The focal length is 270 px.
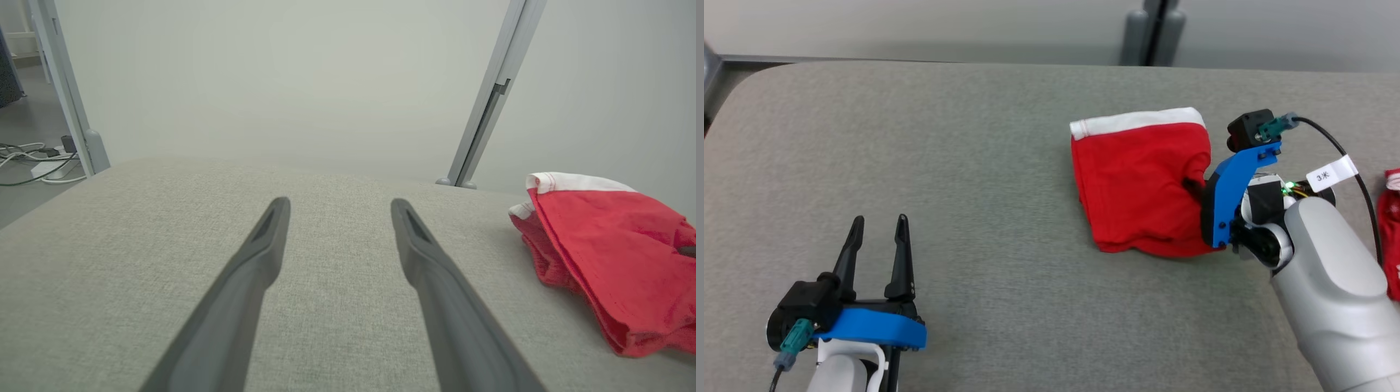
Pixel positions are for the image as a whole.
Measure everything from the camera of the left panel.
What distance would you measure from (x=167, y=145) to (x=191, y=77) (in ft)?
0.689

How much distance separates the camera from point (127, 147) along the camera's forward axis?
724mm

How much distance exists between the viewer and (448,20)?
534 mm

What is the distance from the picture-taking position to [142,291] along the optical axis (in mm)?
191

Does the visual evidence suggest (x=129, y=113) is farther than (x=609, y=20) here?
Yes

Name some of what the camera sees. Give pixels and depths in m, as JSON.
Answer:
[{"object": "garment", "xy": [609, 256], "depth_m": 0.221}]

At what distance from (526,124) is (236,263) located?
742 mm

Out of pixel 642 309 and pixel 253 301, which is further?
pixel 642 309

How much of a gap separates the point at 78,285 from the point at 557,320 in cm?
37.3

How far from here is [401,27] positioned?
0.545 metres

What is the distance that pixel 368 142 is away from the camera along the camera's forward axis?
0.675 meters

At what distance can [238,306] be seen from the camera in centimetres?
6.4

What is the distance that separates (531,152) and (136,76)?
3.254 ft

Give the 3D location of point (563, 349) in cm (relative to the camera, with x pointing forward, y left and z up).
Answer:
(18.7, -15.8, -11.8)

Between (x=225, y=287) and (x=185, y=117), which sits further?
(x=185, y=117)

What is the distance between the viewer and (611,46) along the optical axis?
1.743 ft

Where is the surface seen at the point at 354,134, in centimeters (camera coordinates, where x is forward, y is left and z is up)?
(66.9, -1.6, 13.3)

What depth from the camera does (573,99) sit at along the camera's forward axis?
23.38 inches
